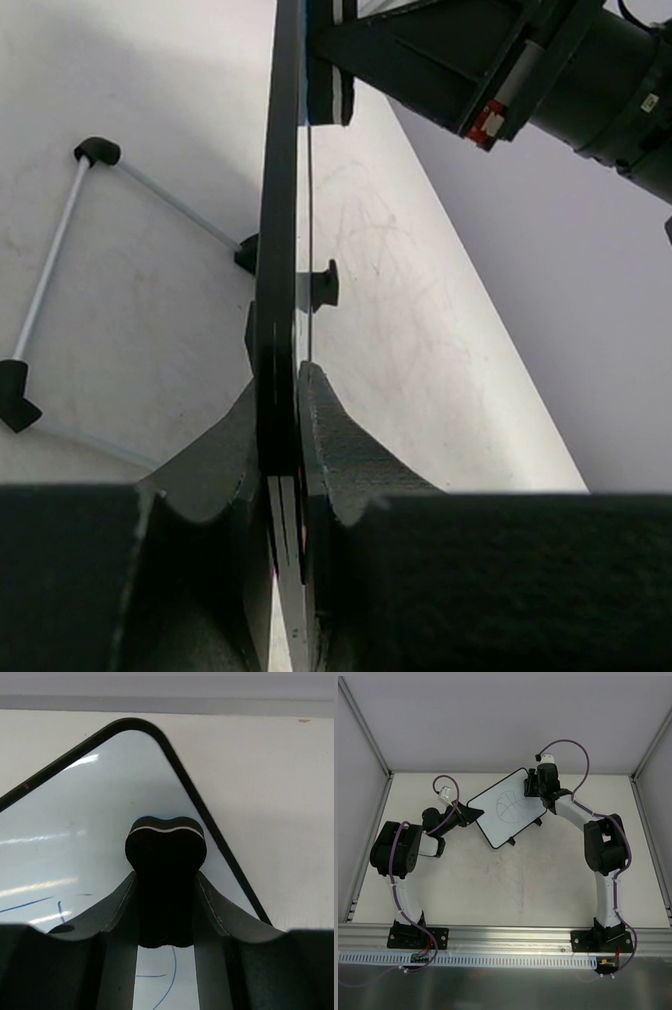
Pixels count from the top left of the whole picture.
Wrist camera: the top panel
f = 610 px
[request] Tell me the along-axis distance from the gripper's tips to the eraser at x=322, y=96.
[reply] roughly 19.4 cm
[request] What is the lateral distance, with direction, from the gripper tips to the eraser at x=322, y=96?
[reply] right 1.6 cm
